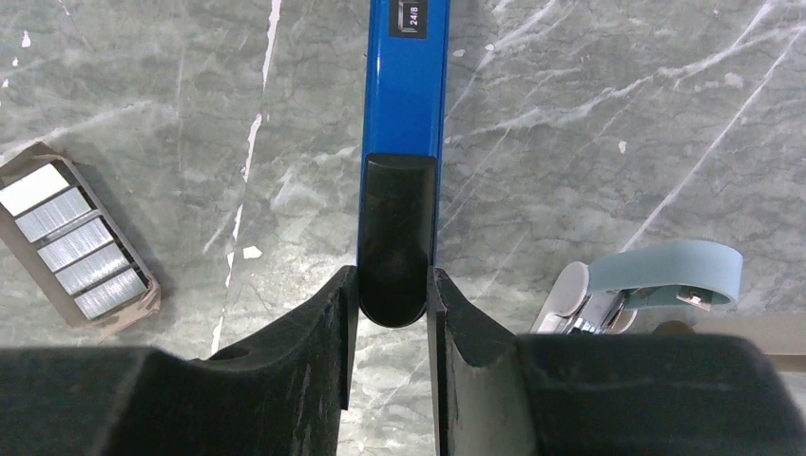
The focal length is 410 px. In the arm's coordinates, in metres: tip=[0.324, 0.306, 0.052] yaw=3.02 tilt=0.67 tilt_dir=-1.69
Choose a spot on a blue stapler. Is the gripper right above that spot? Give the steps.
Blue stapler: at (405, 95)
Spot straight below the gripper: (394, 277)
Offset right in the image ≈ 0.004 m
Offset up in the image ≈ 0.063 m
Image right, in the arm's axes = (cos(yaw), sin(yaw)) = (cos(3.02), sin(3.02)) = (-0.993, 0.121)
Image up, in the arm's axes = (-sin(yaw), cos(yaw)) = (-0.121, -0.993)
Move = offset right * image right + offset up * image up = 0.004 * (-0.993, 0.121) + 0.063 * (-0.121, -0.993) = (-0.012, -0.062) m
New position = tip + move = (0.324, 0.306) + (-0.012, -0.062) = (0.312, 0.244) m
Length of the move = sqrt((-0.012)^2 + (-0.062)^2) = 0.063 m
Lined up (within 0.02 m)? 0.063 >= 0.02, so no
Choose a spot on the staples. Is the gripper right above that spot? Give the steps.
Staples: at (76, 242)
Spot straight below the gripper: (394, 277)
Offset right in the image ≈ -0.148 m
Offset up in the image ≈ 0.004 m
Image right, in the arm's axes = (cos(yaw), sin(yaw)) = (cos(3.02), sin(3.02)) = (-0.993, 0.121)
Image up, in the arm's axes = (-sin(yaw), cos(yaw)) = (-0.121, -0.993)
Move = offset right * image right + offset up * image up = -0.148 * (-0.993, 0.121) + 0.004 * (-0.121, -0.993) = (0.146, -0.022) m
New position = tip + move = (0.324, 0.306) + (0.146, -0.022) = (0.470, 0.284) m
Length of the move = sqrt(0.146^2 + (-0.022)^2) = 0.148 m
Lined up (within 0.02 m)? 0.148 >= 0.02, so no
